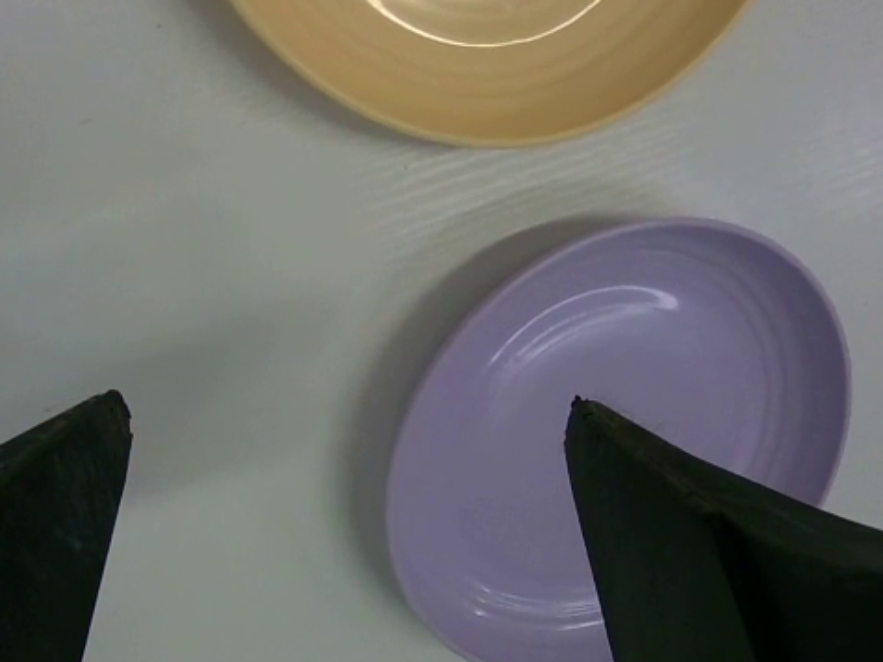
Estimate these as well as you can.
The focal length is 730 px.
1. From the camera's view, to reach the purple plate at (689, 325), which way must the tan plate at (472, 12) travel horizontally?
right
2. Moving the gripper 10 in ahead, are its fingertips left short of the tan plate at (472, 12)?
no
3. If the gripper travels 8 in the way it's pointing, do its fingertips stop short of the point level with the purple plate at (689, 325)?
no
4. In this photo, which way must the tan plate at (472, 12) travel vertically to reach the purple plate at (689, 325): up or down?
down
